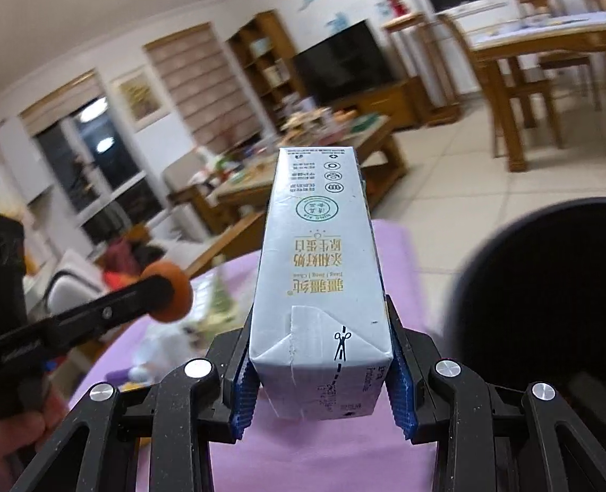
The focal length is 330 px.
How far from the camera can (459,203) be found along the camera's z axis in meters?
1.784

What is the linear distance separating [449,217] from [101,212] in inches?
136.62

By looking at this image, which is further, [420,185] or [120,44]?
[120,44]

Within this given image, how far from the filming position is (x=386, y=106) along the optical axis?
126.31 inches

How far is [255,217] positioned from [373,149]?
1.128 metres

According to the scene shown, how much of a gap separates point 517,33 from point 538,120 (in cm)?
109.4

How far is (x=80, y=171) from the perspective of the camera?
3.058m

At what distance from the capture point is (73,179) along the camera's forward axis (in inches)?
118.47

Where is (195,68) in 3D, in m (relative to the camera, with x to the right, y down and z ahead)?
(-1.497, -2.396, 3.852)

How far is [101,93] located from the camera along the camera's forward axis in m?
3.094

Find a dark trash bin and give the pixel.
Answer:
(598, 325)

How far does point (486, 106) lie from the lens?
2784 mm

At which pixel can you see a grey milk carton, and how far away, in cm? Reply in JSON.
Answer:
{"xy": [319, 261], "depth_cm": 10.9}

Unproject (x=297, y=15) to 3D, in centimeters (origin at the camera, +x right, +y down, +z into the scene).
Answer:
(-10.1, -300.4, 355.4)

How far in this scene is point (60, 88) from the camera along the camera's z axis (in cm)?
274.4

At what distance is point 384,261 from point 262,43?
4423 millimetres

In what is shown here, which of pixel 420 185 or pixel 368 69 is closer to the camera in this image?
pixel 420 185

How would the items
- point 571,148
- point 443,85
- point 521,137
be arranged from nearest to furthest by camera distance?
point 571,148
point 521,137
point 443,85

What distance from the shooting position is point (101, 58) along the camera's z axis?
299.6 cm
